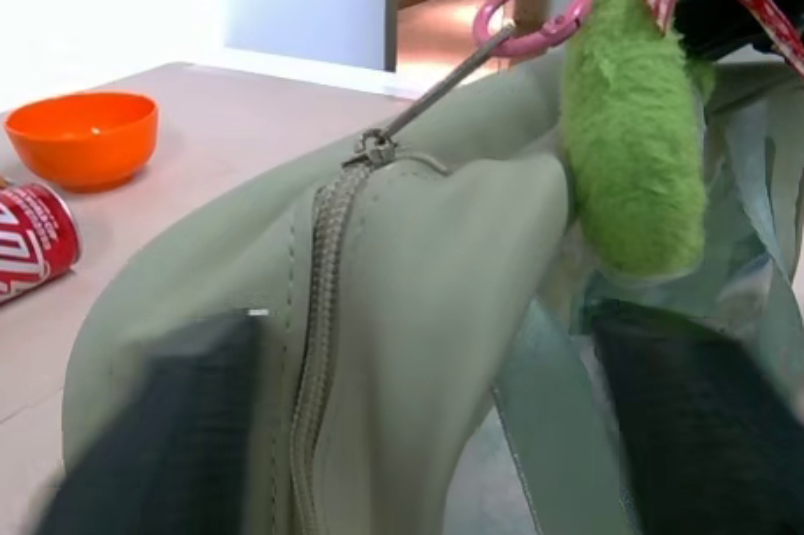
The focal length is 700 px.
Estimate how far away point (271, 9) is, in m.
0.989
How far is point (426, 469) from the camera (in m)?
0.093
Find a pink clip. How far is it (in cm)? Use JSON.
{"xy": [555, 30], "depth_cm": 10.8}
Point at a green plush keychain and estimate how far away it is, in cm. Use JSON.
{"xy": [634, 95], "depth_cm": 10.4}
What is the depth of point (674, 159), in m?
0.104
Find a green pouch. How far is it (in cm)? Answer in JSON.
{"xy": [403, 280], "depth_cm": 9.6}
